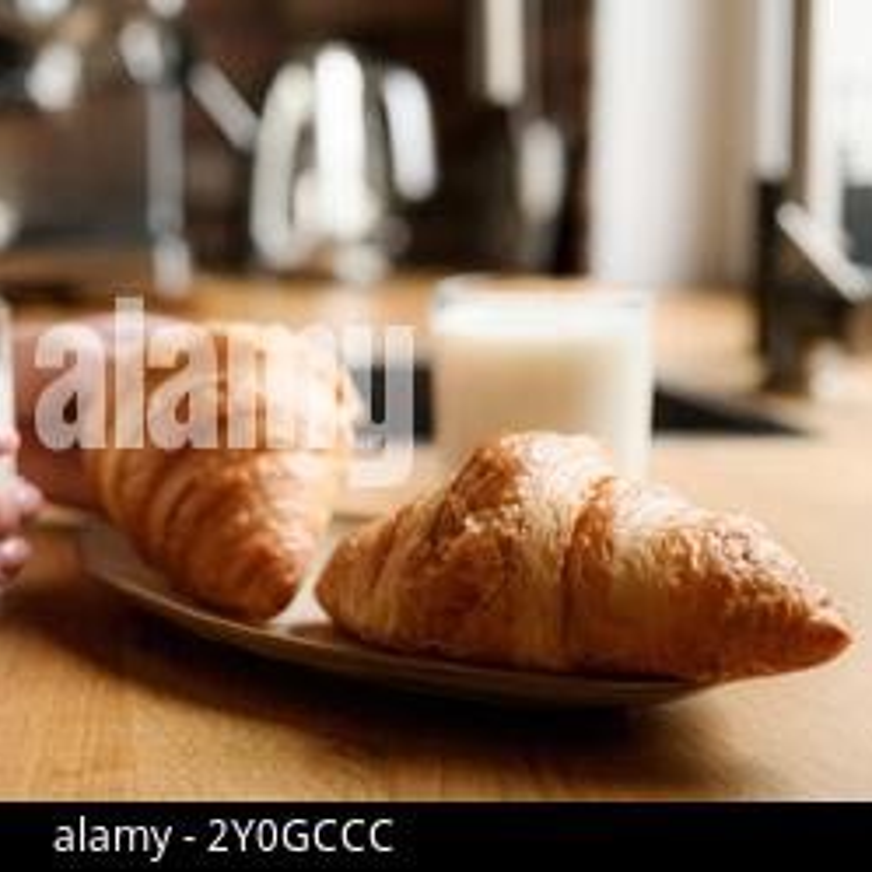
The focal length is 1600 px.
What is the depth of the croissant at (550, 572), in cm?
50.3
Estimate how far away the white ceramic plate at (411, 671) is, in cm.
54.8
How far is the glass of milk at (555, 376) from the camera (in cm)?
81.6
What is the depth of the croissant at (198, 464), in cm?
64.8
